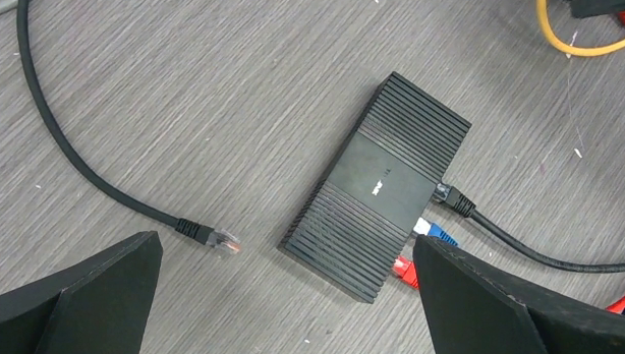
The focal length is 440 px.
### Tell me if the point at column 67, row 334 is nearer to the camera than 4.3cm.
No.

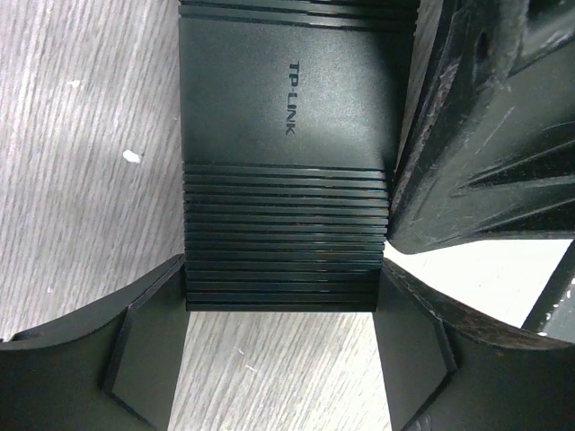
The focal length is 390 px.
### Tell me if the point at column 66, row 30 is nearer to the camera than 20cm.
Yes.

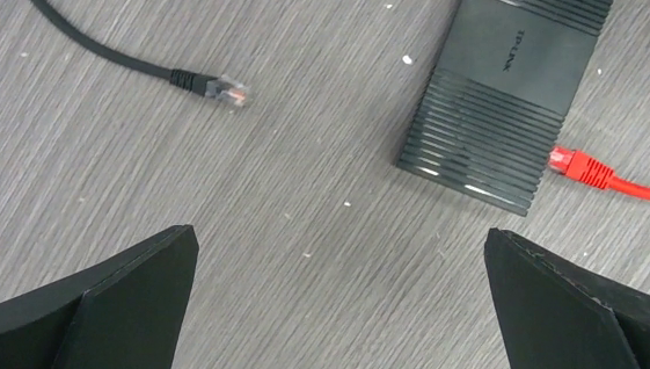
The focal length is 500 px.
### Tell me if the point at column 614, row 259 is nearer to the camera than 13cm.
No.

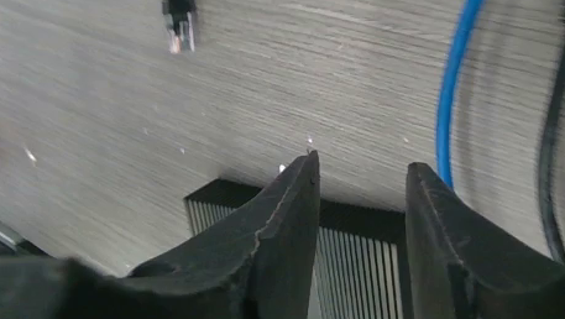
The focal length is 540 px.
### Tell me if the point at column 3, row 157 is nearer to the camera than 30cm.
No.

